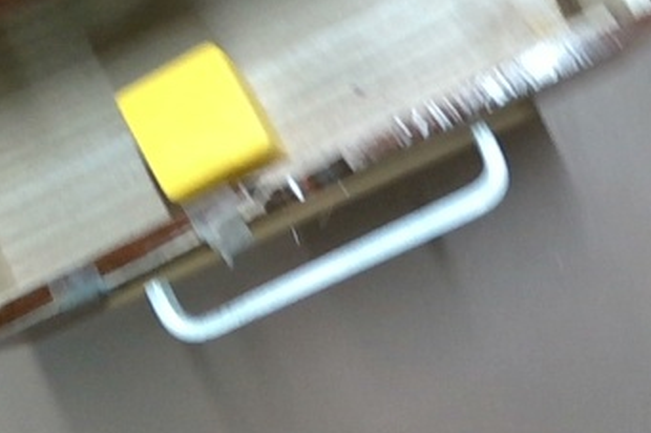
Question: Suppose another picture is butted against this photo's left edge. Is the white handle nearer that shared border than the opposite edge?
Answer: no

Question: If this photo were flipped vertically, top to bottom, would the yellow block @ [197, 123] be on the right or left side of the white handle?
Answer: left

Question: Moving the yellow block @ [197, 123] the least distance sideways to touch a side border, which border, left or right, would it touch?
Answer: left

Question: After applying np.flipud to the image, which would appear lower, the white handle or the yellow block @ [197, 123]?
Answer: the yellow block

